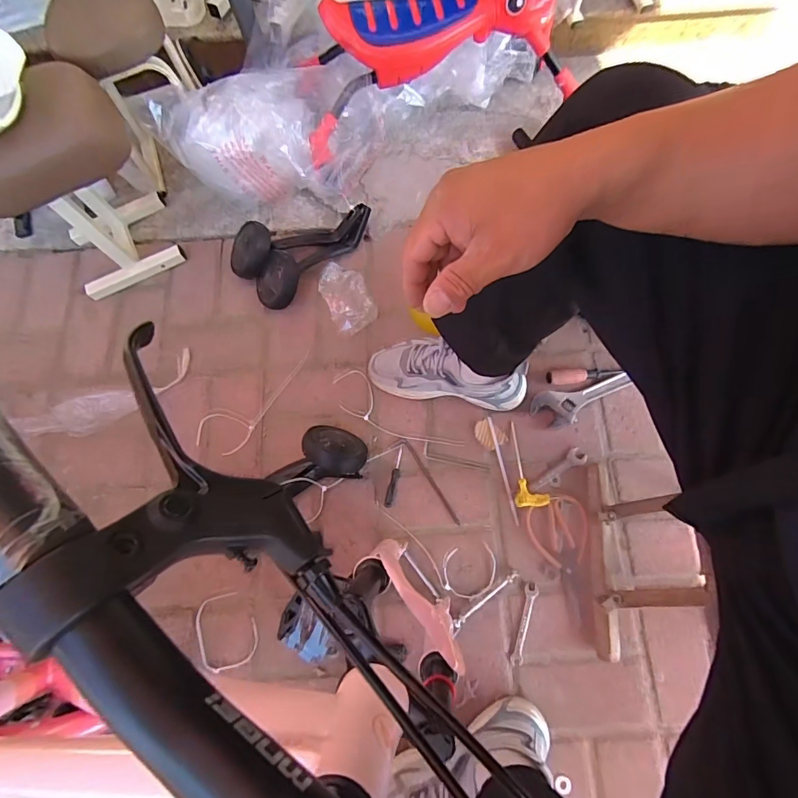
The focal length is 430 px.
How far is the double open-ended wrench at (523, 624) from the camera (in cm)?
67.4
